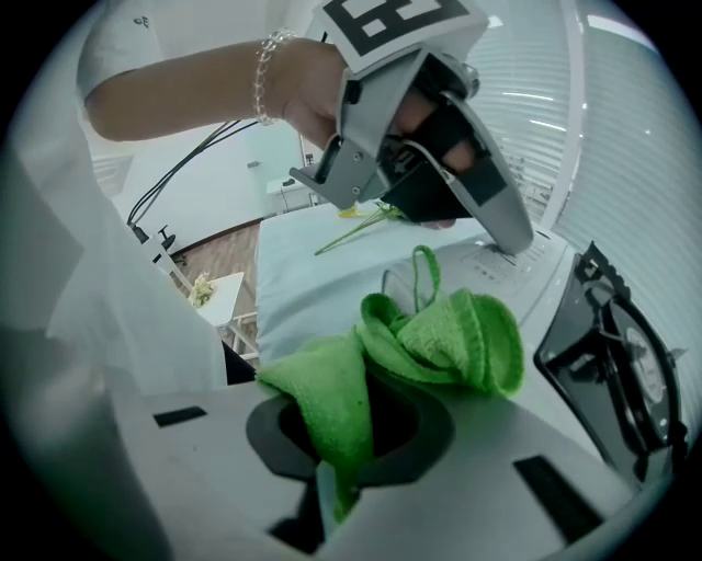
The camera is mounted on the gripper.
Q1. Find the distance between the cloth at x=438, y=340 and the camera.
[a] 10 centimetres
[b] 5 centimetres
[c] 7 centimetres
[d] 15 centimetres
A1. c

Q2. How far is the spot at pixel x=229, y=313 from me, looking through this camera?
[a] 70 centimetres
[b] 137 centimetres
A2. a

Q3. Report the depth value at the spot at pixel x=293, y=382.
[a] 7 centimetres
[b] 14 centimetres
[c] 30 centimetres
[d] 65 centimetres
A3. a

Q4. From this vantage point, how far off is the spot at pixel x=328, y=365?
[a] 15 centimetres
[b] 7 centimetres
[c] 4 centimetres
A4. b

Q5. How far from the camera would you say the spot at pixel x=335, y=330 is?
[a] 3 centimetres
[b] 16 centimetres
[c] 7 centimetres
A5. b

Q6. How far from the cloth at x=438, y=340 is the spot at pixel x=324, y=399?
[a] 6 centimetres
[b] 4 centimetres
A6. a

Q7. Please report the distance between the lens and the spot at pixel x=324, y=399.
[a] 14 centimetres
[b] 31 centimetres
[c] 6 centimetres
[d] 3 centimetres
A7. c

